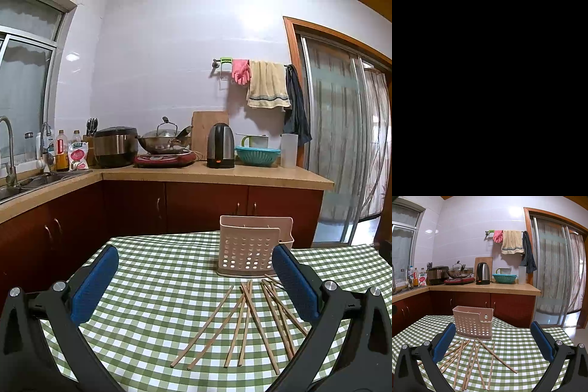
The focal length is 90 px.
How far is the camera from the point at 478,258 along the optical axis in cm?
127.1

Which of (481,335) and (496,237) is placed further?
(496,237)

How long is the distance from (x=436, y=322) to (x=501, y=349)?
1.515 ft

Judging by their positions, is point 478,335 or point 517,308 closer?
point 478,335

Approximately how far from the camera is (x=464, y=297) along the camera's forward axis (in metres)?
0.831

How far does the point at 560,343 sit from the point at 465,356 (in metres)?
0.356

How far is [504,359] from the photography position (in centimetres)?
29.1

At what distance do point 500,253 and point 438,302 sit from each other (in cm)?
102.0

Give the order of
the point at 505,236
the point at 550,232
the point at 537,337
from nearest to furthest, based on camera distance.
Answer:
the point at 537,337
the point at 505,236
the point at 550,232

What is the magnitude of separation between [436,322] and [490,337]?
39.3 cm

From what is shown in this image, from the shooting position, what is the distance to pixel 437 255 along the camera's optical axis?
1436 mm

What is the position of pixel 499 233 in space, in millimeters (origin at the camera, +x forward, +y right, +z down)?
(1042, 125, -807)

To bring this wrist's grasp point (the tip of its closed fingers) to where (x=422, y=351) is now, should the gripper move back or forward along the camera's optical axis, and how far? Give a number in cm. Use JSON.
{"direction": "back", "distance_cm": 7.5}

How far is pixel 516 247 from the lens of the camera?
105.0 cm

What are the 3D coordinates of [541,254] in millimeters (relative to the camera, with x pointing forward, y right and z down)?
(1303, 866, -679)

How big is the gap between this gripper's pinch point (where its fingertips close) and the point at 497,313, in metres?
0.683

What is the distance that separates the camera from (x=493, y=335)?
0.448 m

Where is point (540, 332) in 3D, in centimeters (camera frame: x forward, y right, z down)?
(8.4, 5.6, 4.2)

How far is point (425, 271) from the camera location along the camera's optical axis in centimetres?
115.1

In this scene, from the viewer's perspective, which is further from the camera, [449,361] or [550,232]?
[550,232]

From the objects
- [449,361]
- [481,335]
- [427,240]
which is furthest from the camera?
[427,240]

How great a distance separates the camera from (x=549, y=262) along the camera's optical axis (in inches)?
51.02

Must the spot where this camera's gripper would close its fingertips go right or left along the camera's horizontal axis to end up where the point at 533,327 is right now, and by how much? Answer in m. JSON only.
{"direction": "right", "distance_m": 0.050}

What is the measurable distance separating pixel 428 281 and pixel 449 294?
0.569 meters

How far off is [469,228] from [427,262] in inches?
38.50

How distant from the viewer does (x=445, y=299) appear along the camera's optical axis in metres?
0.889

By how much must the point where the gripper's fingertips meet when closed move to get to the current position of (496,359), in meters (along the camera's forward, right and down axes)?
(0.164, 0.019, 0.208)
